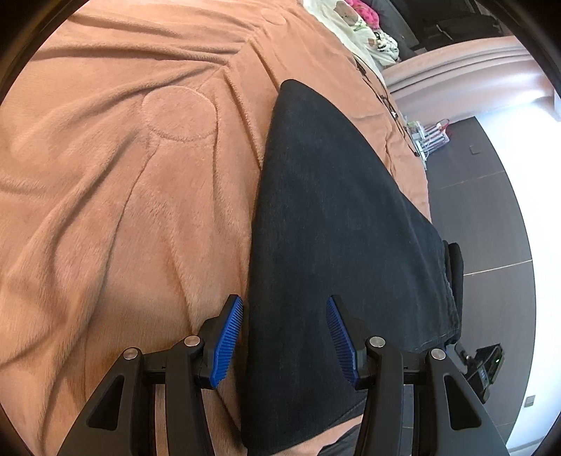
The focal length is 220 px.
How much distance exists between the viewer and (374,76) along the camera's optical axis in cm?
54.9

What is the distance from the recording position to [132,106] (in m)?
0.07

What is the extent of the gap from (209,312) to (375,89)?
2.285ft

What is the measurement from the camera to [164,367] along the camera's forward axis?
5.8 centimetres

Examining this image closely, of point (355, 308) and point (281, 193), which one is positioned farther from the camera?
point (355, 308)

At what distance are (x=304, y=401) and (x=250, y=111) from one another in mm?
186

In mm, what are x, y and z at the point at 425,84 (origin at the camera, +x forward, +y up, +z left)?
(844, 984, -896)

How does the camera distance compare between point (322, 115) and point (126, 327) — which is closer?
point (126, 327)

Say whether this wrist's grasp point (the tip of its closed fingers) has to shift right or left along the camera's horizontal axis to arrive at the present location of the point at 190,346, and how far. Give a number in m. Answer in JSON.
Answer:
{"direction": "left", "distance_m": 0.033}

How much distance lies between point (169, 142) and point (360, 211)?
149 mm

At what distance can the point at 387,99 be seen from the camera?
0.56 m

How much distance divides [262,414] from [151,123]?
0.502ft

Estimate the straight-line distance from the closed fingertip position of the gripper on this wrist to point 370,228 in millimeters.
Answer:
101

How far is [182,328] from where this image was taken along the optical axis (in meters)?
0.08

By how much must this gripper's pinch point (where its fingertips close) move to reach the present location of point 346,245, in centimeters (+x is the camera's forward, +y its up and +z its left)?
(2.2, 3.3, -4.8)

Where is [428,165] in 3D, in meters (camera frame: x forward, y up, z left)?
(1.276, 0.583, -1.113)

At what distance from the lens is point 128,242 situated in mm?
68

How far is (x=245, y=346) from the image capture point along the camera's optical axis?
99mm

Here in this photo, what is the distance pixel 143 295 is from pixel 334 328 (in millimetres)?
82

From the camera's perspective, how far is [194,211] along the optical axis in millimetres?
91

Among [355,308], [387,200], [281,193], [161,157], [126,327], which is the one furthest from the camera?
[387,200]

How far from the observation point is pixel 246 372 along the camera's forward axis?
3.60 inches

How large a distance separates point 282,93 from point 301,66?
0.352ft

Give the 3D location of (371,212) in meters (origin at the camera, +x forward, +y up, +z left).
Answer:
(0.181, 0.028, -0.081)

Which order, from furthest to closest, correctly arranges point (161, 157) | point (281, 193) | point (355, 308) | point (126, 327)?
point (355, 308) > point (281, 193) > point (161, 157) > point (126, 327)

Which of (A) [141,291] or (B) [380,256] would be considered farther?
(B) [380,256]

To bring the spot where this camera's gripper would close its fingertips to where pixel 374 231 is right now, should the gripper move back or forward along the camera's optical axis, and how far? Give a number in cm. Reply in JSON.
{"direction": "forward", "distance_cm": 4.7}
